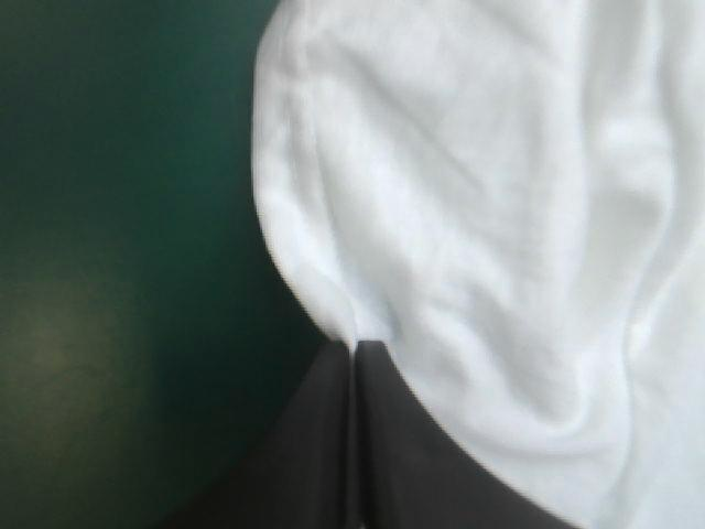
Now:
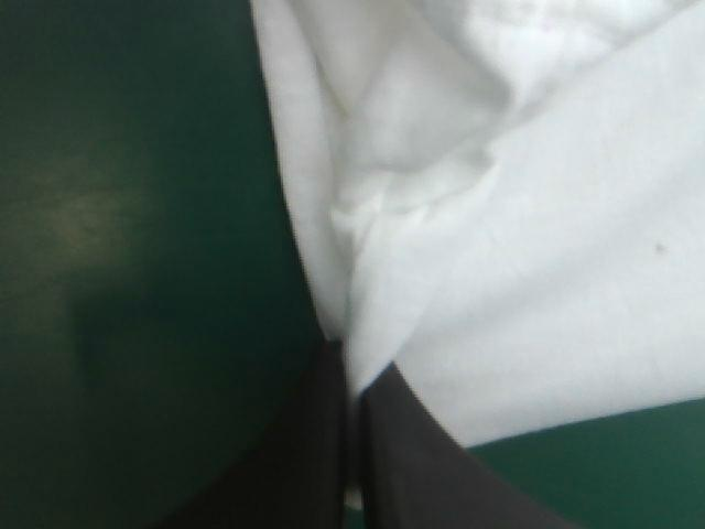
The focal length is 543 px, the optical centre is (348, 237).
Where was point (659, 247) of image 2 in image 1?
out of view
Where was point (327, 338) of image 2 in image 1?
moved
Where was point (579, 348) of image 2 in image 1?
out of view
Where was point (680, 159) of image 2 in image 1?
out of view
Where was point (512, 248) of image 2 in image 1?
out of view
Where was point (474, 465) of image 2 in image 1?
on the gripper
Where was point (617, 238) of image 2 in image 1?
out of view
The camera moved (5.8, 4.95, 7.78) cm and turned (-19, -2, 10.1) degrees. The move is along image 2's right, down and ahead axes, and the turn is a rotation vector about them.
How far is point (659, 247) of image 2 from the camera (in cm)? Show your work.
Match in image 1: out of view, so can't triangulate
Depth ≈ 11.8 cm
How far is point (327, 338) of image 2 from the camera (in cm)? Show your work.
Match in image 1: it moved, so can't triangulate
Depth ≈ 11.0 cm
